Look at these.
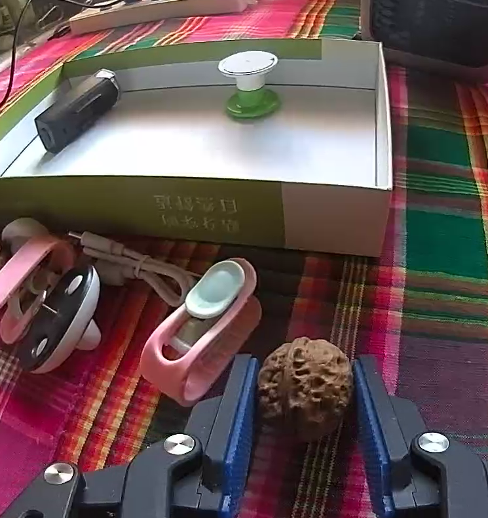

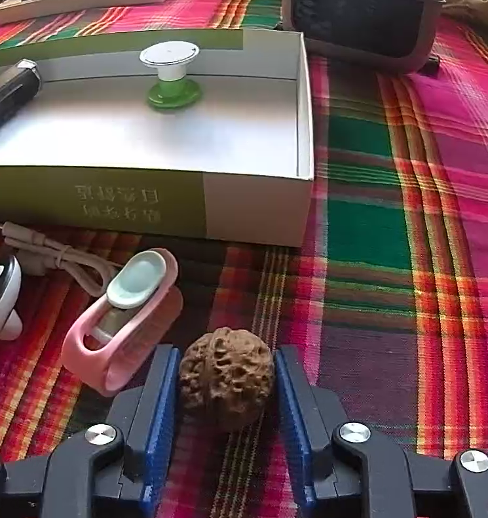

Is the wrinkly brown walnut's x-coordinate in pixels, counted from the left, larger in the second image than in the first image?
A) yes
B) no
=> B)
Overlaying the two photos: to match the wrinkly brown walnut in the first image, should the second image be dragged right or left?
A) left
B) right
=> B)
